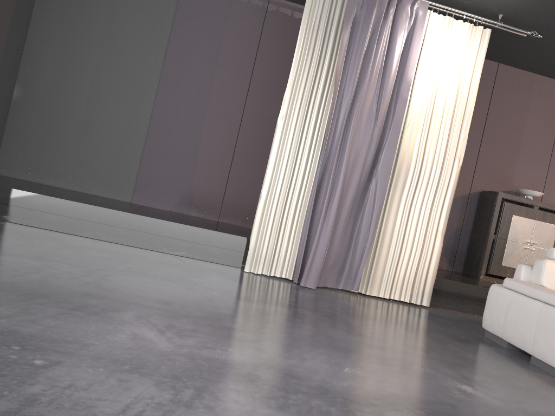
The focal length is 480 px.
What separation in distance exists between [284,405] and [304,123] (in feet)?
9.90

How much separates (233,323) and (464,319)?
2785mm

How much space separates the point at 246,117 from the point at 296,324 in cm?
306

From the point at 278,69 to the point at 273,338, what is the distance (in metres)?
3.69

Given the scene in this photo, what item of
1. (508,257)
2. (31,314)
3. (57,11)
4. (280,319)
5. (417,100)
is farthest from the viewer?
(508,257)

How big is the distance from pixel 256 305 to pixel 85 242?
69.4 inches

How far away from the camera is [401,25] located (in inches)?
177

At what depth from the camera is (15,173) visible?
17.2ft

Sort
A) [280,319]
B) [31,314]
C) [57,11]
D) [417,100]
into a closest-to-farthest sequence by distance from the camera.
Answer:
1. [31,314]
2. [280,319]
3. [417,100]
4. [57,11]

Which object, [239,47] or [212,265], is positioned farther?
[239,47]

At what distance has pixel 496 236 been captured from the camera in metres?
5.71

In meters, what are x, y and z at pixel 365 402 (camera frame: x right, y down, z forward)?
(0.38, 0.95, 2.08)

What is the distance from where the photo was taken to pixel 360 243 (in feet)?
14.8

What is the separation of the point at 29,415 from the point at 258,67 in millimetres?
4681

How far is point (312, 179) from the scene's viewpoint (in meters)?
4.53

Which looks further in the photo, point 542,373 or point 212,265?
point 212,265

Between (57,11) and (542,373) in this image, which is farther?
(57,11)

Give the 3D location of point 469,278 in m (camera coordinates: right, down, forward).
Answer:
(2.26, 1.11, 5.65)

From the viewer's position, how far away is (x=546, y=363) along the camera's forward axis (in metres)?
3.33

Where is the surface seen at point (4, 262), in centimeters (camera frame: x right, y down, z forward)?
(-168, 48, 296)

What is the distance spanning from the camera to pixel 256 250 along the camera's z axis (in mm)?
4500

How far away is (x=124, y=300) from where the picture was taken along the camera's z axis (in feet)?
9.00

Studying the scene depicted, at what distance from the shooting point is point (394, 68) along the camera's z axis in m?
4.48
